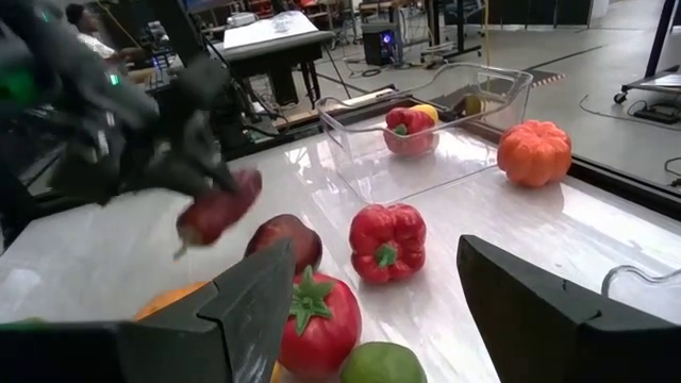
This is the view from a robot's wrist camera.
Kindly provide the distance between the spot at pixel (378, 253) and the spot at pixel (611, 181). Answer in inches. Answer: around 11.1 inches
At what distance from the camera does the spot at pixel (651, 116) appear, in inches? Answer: around 99.6 inches
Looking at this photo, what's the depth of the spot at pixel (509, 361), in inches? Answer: around 3.1 inches
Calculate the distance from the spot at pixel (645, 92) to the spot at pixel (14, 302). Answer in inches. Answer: around 156.1 inches
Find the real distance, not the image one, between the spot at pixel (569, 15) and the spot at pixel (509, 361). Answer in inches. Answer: around 271.5 inches
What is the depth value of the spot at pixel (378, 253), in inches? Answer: around 11.8 inches
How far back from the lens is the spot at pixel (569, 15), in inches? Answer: around 209.6 inches
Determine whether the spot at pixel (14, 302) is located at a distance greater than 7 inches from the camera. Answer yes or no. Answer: yes
